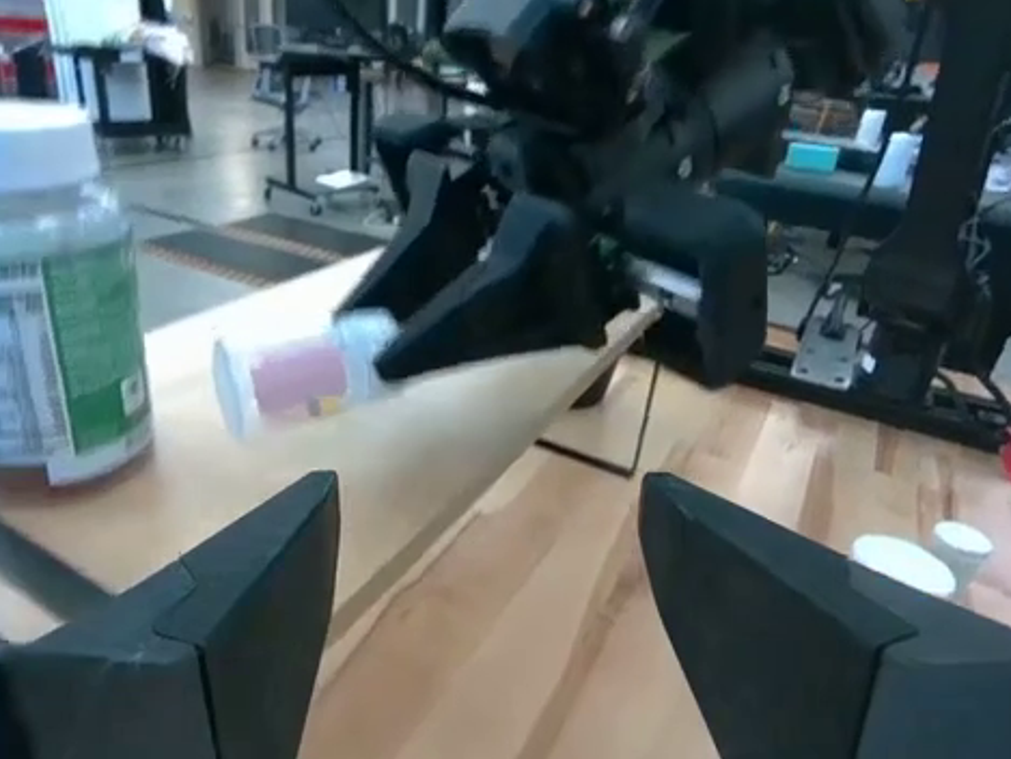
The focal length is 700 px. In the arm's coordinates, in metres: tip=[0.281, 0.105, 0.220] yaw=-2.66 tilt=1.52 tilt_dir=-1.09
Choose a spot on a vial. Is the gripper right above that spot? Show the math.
Vial: pixel (296, 376)
Going straight down, the gripper lands: below the image
Gap right in the image ≈ -0.051 m
Gap up in the image ≈ 0.116 m
Image right, in the arm's axes = (cos(yaw), sin(yaw)) = (cos(-2.66), sin(-2.66)) = (-0.886, -0.463)
Image up, in the arm's axes = (-sin(yaw), cos(yaw)) = (0.463, -0.886)
Move = gap right * image right + gap up * image up = -0.051 * (-0.886, -0.463) + 0.116 * (0.463, -0.886) = (0.099, -0.079) m
New position = tip + move = (0.281, 0.105) + (0.099, -0.079) = (0.380, 0.026) m
Distance to move = sqrt(0.099^2 + (-0.079)^2) = 0.127 m
Lined up (within 0.02 m)? 0.127 >= 0.02, so no
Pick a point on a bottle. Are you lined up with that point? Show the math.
Bottle: pixel (14, 236)
Going straight down, the gripper lands: below the image
Gap right in the image ≈ -0.124 m
Gap up in the image ≈ 0.093 m
Image right, in the arm's axes = (cos(yaw), sin(yaw)) = (cos(-2.66), sin(-2.66)) = (-0.886, -0.463)
Image up, in the arm's axes = (-sin(yaw), cos(yaw)) = (0.463, -0.886)
Move = gap right * image right + gap up * image up = -0.124 * (-0.886, -0.463) + 0.093 * (0.463, -0.886) = (0.153, -0.025) m
New position = tip + move = (0.281, 0.105) + (0.153, -0.025) = (0.434, 0.080) m
Distance to move = sqrt(0.153^2 + (-0.025)^2) = 0.155 m
Lined up (within 0.02 m)? 0.155 >= 0.02, so no
